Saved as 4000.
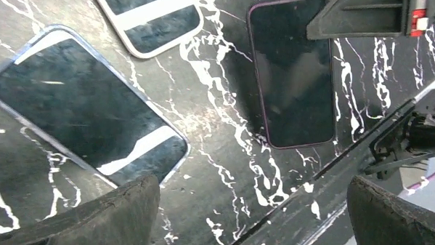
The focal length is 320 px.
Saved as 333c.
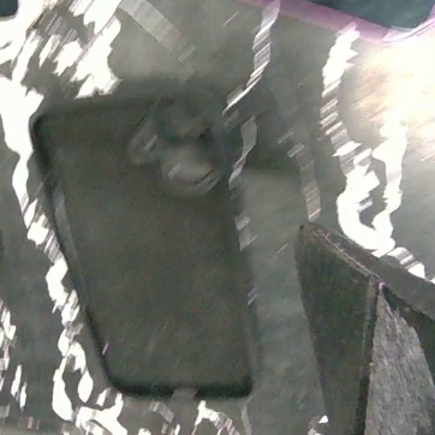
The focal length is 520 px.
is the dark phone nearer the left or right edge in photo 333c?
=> left
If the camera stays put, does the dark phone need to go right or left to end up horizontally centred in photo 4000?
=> left
